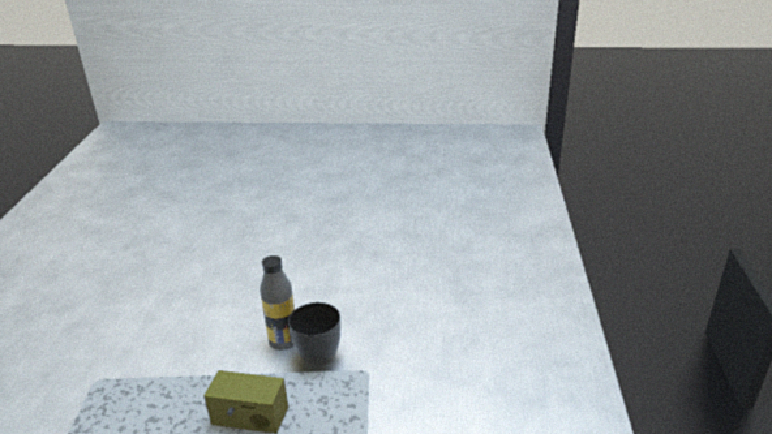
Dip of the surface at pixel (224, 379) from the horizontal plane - 0°
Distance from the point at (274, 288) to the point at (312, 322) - 0.097 meters
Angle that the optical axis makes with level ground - 32°
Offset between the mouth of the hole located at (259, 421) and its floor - 0.012 meters
